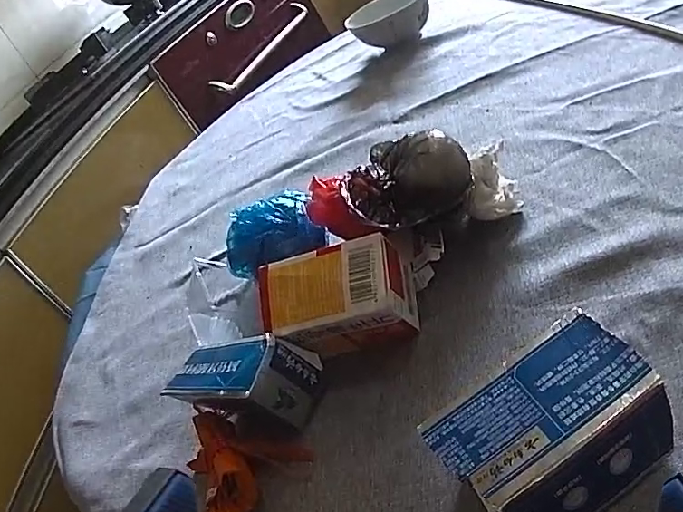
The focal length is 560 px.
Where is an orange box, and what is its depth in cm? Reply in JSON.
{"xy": [338, 287], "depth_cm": 30.7}
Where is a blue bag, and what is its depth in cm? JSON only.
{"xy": [274, 228], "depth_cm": 34.9}
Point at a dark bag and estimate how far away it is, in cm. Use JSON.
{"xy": [424, 174], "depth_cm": 31.3}
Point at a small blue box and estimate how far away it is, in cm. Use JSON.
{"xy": [247, 378], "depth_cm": 28.7}
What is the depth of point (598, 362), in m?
0.22
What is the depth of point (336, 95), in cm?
64.6
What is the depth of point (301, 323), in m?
0.31
